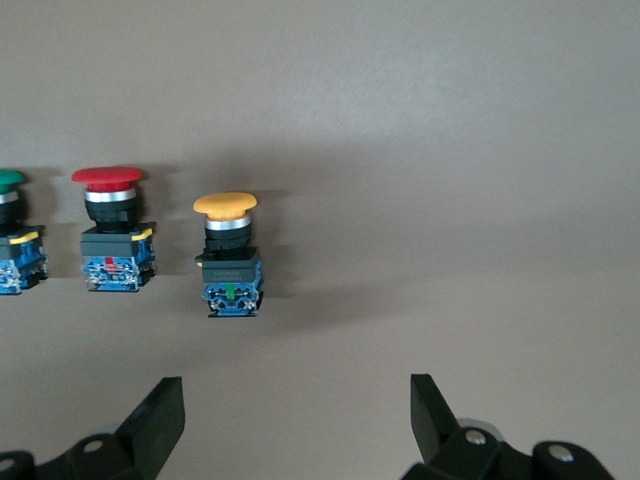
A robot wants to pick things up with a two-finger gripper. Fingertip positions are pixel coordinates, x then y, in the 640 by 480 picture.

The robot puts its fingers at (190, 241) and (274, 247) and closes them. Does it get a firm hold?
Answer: Yes

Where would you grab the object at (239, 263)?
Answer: [[189, 253], [275, 250]]

